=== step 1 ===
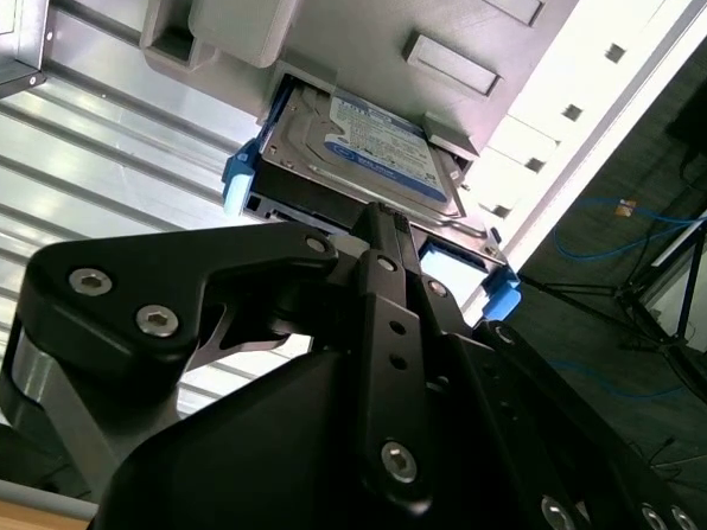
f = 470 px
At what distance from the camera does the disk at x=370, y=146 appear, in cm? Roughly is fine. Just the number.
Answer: 21
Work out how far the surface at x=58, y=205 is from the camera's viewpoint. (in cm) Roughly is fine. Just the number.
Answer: 34
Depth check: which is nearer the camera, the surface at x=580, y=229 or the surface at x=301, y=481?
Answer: surface at x=301, y=481
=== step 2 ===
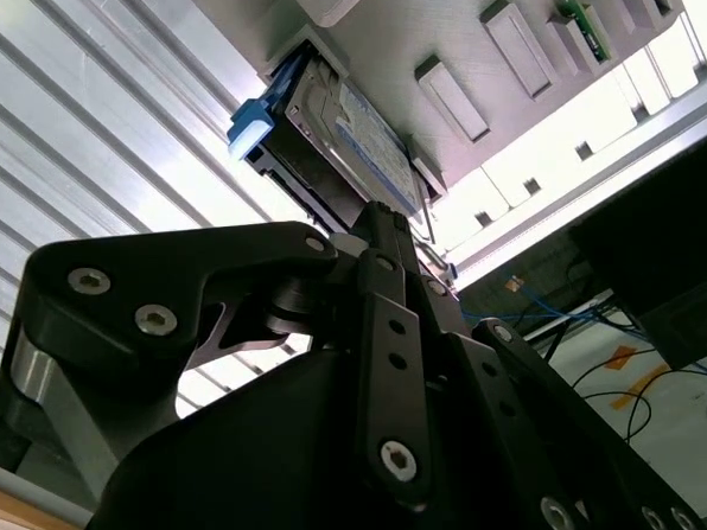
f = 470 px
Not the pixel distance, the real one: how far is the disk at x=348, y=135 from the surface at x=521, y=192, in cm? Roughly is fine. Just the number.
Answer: 19
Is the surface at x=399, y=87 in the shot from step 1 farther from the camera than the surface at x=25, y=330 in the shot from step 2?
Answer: Yes
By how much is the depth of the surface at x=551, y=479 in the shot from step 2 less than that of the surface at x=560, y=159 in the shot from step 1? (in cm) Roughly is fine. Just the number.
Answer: 25
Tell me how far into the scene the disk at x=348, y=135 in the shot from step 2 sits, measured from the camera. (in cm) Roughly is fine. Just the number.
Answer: 19
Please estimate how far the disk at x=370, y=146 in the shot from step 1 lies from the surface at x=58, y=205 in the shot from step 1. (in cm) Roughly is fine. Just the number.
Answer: 26
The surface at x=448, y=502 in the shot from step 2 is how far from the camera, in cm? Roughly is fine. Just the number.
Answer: 7
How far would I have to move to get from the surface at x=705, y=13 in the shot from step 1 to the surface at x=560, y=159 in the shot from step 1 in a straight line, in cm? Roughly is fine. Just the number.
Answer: 11
